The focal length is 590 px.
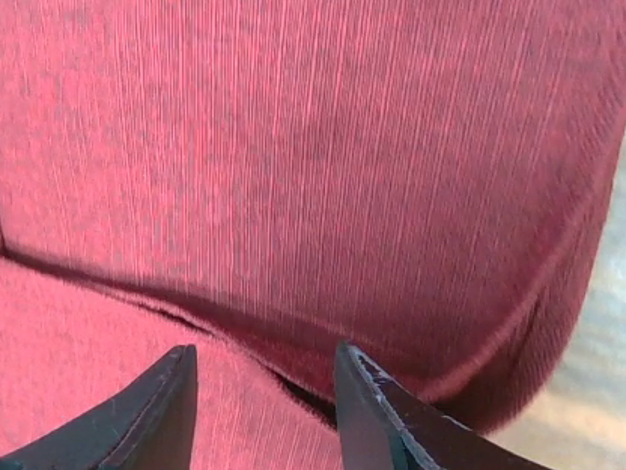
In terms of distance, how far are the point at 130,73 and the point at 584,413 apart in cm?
14.3

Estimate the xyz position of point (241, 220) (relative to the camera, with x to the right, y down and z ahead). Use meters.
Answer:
(-0.019, -0.004, 0.159)

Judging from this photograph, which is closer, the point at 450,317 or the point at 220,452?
the point at 450,317

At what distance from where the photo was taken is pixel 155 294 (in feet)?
0.586

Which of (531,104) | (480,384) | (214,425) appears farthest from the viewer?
(214,425)

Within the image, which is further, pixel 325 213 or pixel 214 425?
pixel 214 425

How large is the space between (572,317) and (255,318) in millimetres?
82

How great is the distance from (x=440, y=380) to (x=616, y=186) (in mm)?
61

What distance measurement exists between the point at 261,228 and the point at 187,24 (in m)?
0.053

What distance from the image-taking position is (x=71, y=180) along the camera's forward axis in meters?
0.173

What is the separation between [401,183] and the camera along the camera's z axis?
0.463 feet

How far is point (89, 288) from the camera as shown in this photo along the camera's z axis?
7.19 inches

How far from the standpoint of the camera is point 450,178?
0.137 metres

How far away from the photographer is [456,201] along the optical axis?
138 millimetres

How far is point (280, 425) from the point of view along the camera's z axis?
174 millimetres

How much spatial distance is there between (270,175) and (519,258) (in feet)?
0.206

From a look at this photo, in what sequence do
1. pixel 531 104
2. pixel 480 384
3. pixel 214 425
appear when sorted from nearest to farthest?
pixel 531 104 → pixel 480 384 → pixel 214 425

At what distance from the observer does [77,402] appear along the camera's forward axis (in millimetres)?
195

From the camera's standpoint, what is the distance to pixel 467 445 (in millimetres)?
82

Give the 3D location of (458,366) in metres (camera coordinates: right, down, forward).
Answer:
(0.036, 0.033, 0.150)

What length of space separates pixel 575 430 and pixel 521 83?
3.44 inches

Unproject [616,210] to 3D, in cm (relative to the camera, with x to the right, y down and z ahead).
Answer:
(6.4, -0.5, 12.9)

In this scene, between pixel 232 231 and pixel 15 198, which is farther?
pixel 15 198
